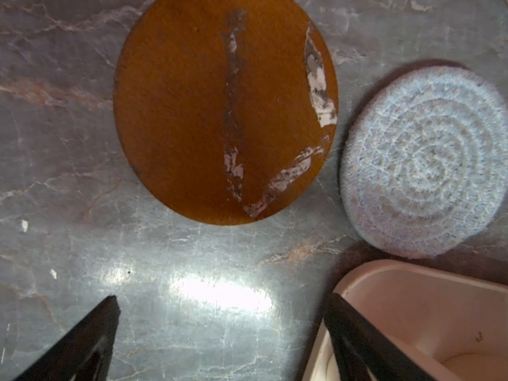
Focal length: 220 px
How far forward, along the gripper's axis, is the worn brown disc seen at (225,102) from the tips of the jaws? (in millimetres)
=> 51 mm
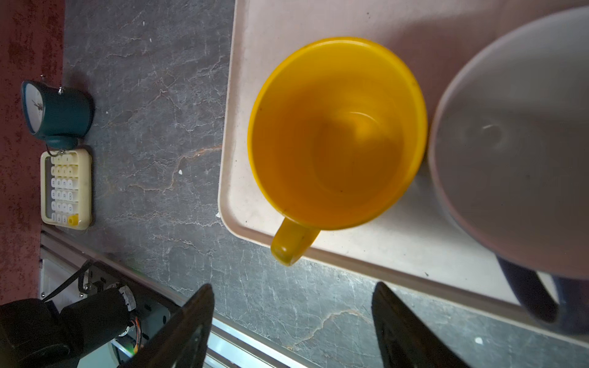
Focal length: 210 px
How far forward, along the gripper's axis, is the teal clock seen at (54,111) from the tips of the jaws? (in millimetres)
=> 255 mm
